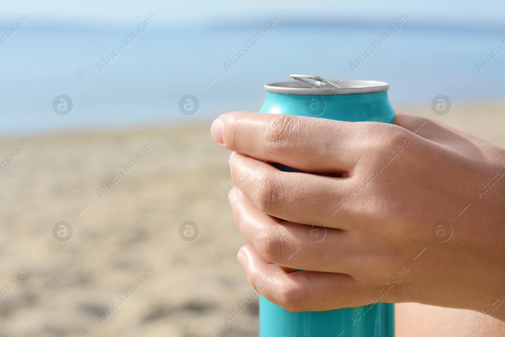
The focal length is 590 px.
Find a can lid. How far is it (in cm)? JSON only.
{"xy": [325, 86], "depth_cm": 25.9}
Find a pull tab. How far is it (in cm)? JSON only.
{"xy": [314, 81], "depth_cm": 27.1}
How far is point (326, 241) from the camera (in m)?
0.222
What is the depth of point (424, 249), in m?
0.221
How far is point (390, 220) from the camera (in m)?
0.215
